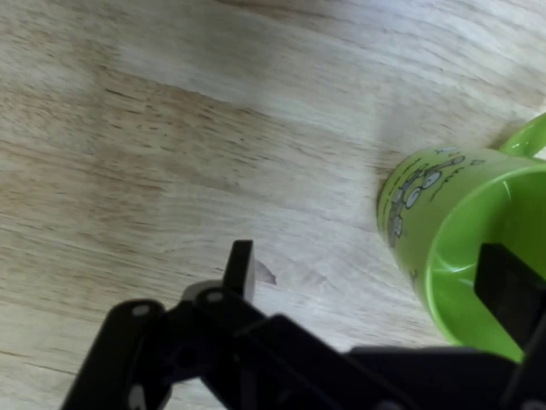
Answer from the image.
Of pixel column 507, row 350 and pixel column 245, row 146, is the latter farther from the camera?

yes

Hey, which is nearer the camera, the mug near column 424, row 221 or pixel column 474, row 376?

That's pixel column 474, row 376.

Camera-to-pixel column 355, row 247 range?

Its depth is about 26.1 cm.

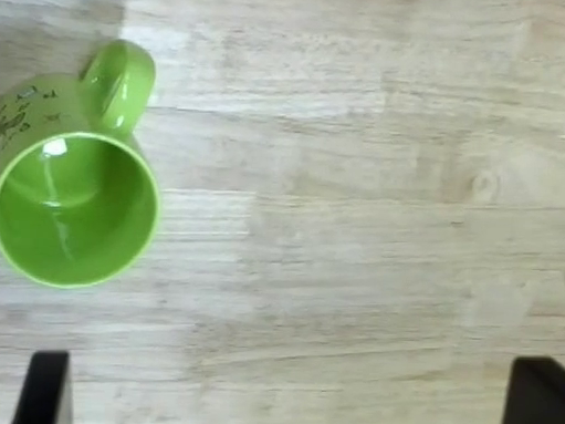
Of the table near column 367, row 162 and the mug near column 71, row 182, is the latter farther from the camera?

no

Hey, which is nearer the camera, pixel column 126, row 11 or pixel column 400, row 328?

That's pixel column 126, row 11.

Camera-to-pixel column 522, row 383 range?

Its depth is about 16.2 cm.

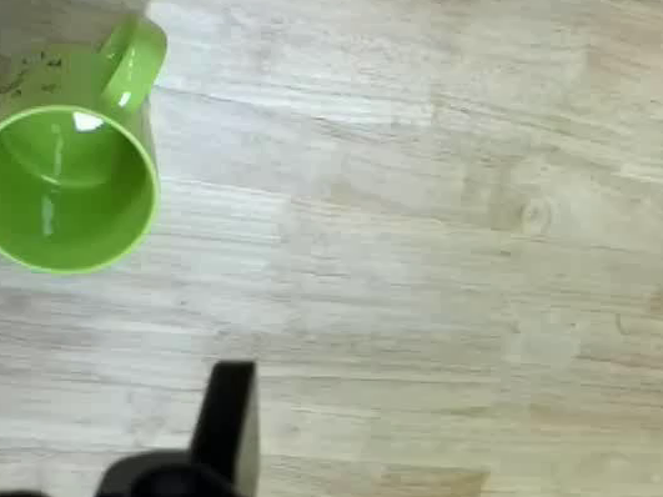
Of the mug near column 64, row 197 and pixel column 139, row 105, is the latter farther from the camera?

no

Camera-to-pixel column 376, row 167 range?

Its depth is about 55.5 cm.

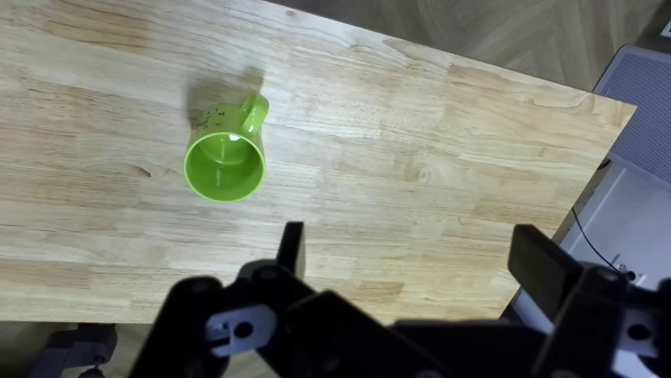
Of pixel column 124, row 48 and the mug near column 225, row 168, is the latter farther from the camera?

yes

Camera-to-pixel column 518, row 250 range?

Its depth is about 15.4 cm.

